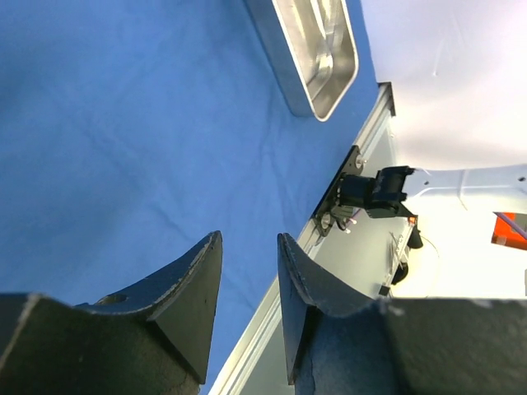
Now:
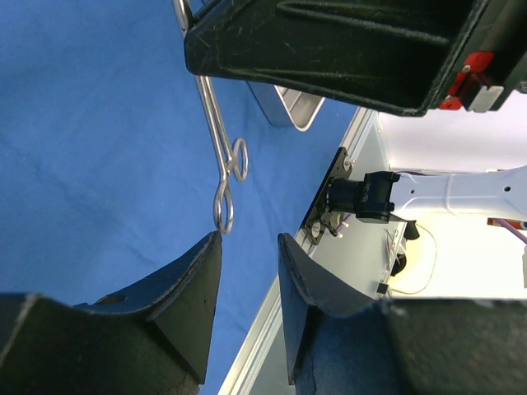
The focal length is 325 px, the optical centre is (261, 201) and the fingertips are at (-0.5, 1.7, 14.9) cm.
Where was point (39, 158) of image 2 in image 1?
[89, 113]
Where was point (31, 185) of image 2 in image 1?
[80, 137]
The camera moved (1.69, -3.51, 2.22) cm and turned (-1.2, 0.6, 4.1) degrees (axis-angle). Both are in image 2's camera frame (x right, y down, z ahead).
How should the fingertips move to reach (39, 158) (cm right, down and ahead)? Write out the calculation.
In image 1: (89, 113)
Lens distortion: small
Corrected for the turn = (89, 113) rotated by (1.2, -0.6, -4.1) degrees = (77, 118)
Disparity in y = 118 - 158 = -40 px
Pixels from centre = 118 - 201 = -83 px
Depth = (focal length * move down - pixels from centre * move ahead) / disparity = (325 * (-3.51) - (-83) * 2.22) / (-40) = (-1140.75 - (-184.26)) / (-40) = -956.49 / (-40) = 23.9 cm
Right of the camera ≈ -16.6 cm
Down from the camera ≈ -3.2 cm
Offset = (right, down, depth) - fingertips = (-16.6, -3.2, 23.9) - (-0.5, 1.7, 14.9) = (-16.1, -4.9, 9.0) cm
Between the fingers? no
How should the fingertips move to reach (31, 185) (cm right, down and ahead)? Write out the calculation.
In image 1: (80, 137)
Lens distortion: small
Corrected for the turn = (80, 137) rotated by (1.2, -0.6, -4.1) degrees = (70, 143)
Disparity in y = 143 - 185 = -42 px
Pixels from centre = 143 - 201 = -58 px
Depth = (focal length * move down - pixels from centre * move ahead) / disparity = (325 * (-3.51) - (-58) * 2.22) / (-42) = (-1140.75 - (-128.76)) / (-42) = -1011.99 / (-42) = 24.1 cm
Right of the camera ≈ -17.4 cm
Down from the camera ≈ -1.2 cm
Offset = (right, down, depth) - fingertips = (-17.4, -1.2, 24.1) - (-0.5, 1.7, 14.9) = (-16.9, -2.9, 9.2) cm
Between the fingers? no
